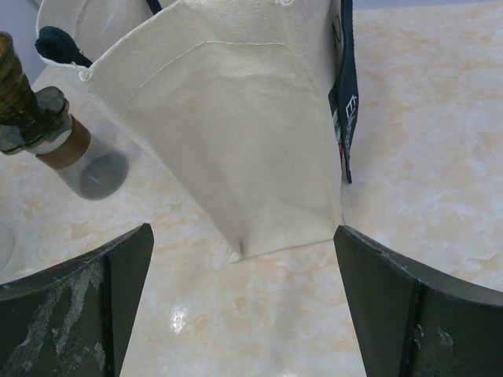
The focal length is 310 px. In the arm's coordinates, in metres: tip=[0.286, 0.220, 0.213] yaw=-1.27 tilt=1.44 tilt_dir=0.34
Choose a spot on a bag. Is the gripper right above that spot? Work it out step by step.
Bag: at (218, 86)
Going straight down, the gripper lands at: (296, 312)
Gap right in the picture ≈ -0.017 m
Gap up in the picture ≈ 0.106 m
Picture right, in the arm's axes = (cos(yaw), sin(yaw)) = (cos(-1.27), sin(-1.27)) = (0.296, -0.955)
Picture up, in the arm's axes = (-sin(yaw), cos(yaw)) = (0.955, 0.296)
Move = gap right × picture right + gap up × picture up = -0.017 × (0.296, -0.955) + 0.106 × (0.955, 0.296) = (0.096, 0.048) m
Goal = tip + move = (0.286, 0.220) + (0.096, 0.048) = (0.382, 0.268) m
Length of the move = √(0.096² + 0.048²) = 0.107 m
Lined up (within 0.02 m)? 0.107 ≥ 0.02, so no
